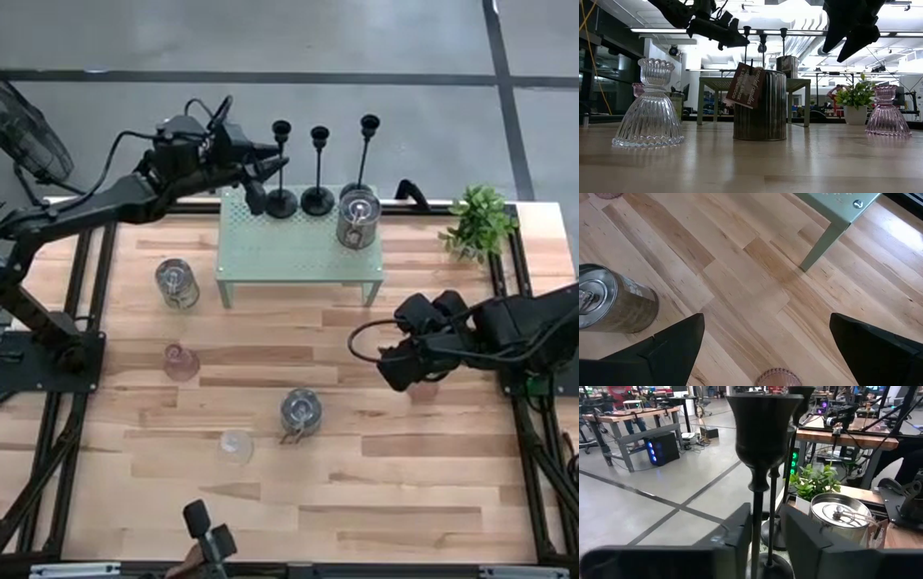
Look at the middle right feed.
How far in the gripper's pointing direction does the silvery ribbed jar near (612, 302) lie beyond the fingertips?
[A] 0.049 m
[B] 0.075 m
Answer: [B] 0.075 m
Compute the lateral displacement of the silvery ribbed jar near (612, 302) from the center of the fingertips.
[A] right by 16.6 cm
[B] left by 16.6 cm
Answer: [B] left by 16.6 cm
